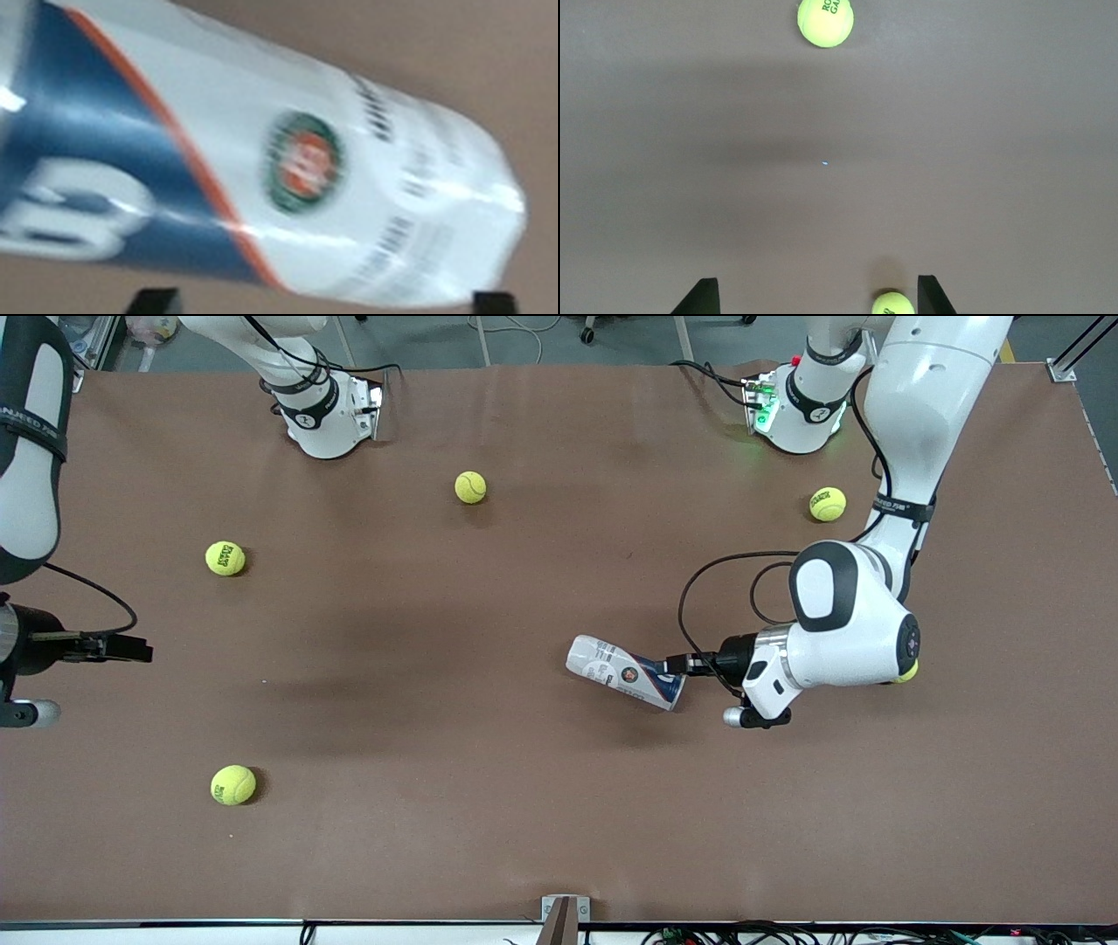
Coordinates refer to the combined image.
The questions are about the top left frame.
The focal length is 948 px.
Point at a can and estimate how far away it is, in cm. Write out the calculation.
Position in the image: (183, 159)
Edge pixels: (168, 272), (213, 21)
Size in pixels = √((213 - 168)² + (272 - 21)²) = 255 px
True size ≈ 6.8 cm
Distance = focal length · true size / size in pixels = 948 · 6.8 / 255 = 25.3 cm
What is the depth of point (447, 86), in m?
0.399
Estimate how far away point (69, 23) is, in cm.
21.8
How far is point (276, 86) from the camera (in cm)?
26.3
